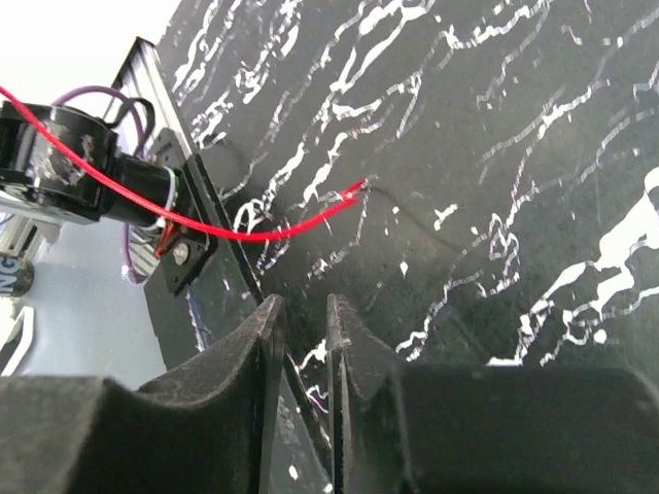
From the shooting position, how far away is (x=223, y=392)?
0.07 m

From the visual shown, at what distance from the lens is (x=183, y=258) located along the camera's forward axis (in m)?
0.39

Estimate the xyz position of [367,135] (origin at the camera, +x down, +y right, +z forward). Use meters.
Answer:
(-0.071, 0.024, 0.284)

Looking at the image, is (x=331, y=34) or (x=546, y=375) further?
(x=331, y=34)

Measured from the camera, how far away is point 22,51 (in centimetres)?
57.1

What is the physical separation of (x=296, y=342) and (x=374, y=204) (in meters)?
0.10

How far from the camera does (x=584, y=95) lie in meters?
0.20

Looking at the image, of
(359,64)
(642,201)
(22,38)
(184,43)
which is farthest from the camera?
(22,38)

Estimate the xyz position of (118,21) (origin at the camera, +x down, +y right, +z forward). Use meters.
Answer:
(-0.303, -0.283, 0.595)

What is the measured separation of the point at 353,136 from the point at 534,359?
0.17m

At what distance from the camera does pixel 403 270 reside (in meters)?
0.24

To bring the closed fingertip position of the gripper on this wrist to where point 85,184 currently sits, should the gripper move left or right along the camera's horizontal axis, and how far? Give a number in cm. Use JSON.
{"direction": "left", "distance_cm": 18.2}

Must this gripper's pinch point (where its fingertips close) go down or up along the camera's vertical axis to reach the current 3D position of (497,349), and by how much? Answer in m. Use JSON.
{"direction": "down", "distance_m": 0.027}

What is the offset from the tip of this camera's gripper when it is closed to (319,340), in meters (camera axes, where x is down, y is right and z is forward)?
(0.038, 0.003, 0.122)

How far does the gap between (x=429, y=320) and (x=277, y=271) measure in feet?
0.41

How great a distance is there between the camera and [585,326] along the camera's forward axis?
0.18 metres

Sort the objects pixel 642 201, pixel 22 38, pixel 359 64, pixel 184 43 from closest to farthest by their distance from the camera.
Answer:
pixel 642 201
pixel 359 64
pixel 184 43
pixel 22 38

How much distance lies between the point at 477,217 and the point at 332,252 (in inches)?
3.76

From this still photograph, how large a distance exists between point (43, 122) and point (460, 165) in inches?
11.98

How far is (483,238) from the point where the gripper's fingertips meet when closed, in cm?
10.9

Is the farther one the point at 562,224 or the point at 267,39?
the point at 267,39

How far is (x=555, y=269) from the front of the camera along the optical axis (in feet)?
0.62

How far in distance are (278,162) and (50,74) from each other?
0.47m

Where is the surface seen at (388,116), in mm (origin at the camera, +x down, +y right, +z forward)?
(-80, 36, 275)

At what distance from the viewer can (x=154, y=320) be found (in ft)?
1.37

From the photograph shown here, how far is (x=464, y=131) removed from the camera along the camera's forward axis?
0.776 feet

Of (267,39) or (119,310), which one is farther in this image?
(119,310)
